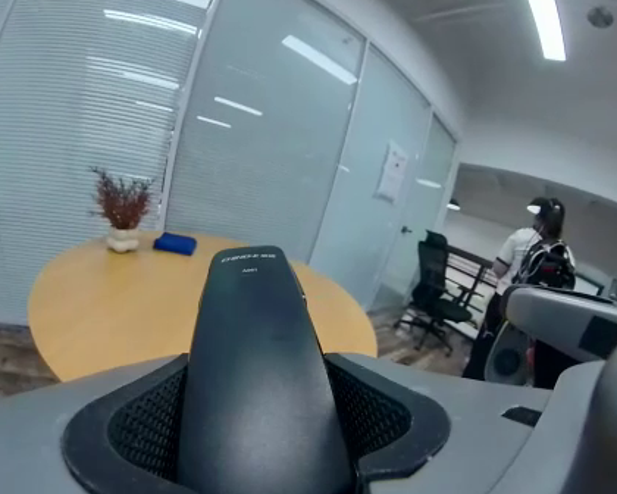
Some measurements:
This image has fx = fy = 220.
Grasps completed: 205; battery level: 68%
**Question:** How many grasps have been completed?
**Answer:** 205 grasps have been completed.

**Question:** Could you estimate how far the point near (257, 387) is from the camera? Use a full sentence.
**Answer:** The estimated depth of the point near (257, 387) from the camera is 7.2 centimetres.

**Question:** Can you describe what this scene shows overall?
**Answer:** This is an indoor office space with glass partition walls, blinds and bright ceiling lights. Dark and grey equipment fills the foreground, in front of a light wood table. On the right, a person with a backpack stands beyond an empty black office chair.

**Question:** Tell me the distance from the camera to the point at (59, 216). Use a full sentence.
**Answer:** From the lens, the point at (59, 216) is about 62.6 centimetres away.

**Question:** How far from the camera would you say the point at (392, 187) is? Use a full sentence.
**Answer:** The distance between the lens and the point at (392, 187) is 199.9 centimetres.

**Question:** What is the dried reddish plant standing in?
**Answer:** The plant is in a small white pot on the table.

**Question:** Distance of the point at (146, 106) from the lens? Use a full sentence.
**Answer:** The camera sees the point at (146, 106) at a depth of 73.6 centimetres.

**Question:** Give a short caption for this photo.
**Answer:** Office with glass partitions, seen over a gripper

